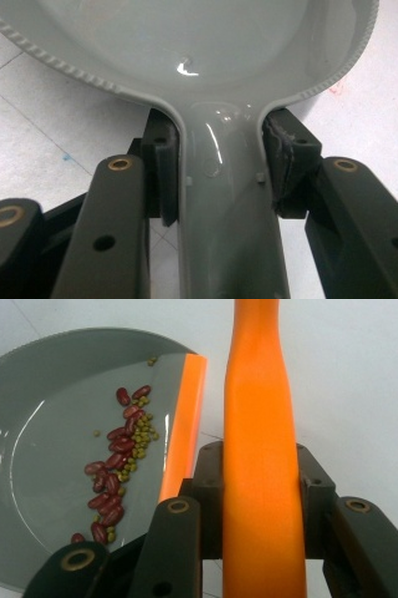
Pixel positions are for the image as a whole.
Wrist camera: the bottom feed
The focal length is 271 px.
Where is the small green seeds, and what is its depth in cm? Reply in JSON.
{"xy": [138, 438], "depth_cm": 18.4}
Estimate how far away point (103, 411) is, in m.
0.208
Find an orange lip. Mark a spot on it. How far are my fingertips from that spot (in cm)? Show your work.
Where the fingertips would meet: at (248, 463), depth ≈ 11.2 cm
Orange lip: at (184, 423), depth ≈ 18.9 cm
Forward = object depth - fingertip depth = 18.9 - 11.2 = 7.7 cm
Right of the fingertips ≈ -3.8 cm
Down from the fingertips ≈ -2.3 cm
Straight-line distance = √(forward² + right² + down²) = √(7.7² + (-3.8)² + (-2.3)²) = 8.9 cm
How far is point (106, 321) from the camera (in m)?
0.248
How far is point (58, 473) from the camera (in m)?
0.189
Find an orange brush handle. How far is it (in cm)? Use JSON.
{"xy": [263, 453], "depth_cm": 8.3}
